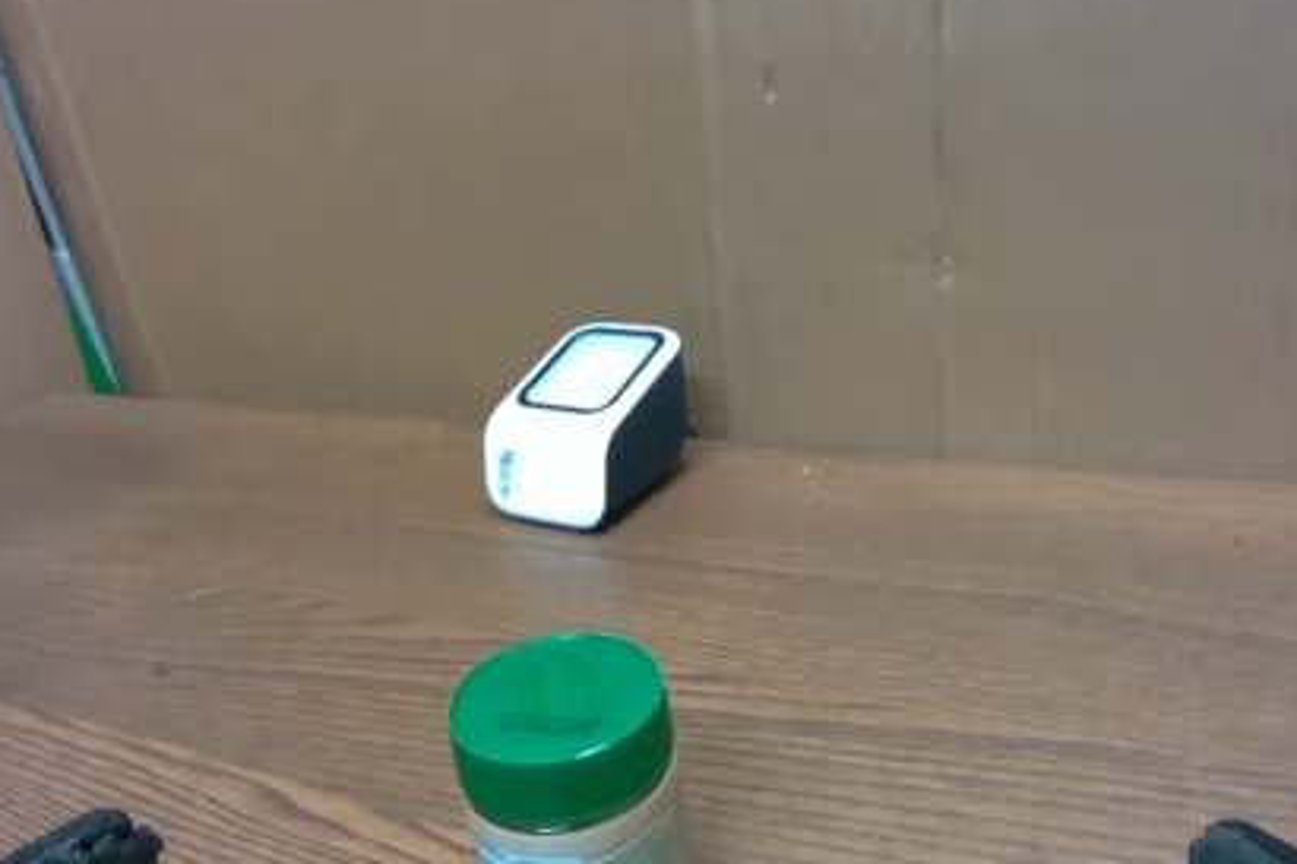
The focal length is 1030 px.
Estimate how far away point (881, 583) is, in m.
0.514
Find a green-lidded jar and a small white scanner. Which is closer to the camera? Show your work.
Green-lidded jar: at (558, 713), depth: about 30.1 cm
Small white scanner: at (586, 432), depth: about 58.3 cm
Compare the depths: 30.1 < 58.3
Closer to the camera: green-lidded jar
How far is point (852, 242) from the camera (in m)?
0.617
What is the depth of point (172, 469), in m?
0.778
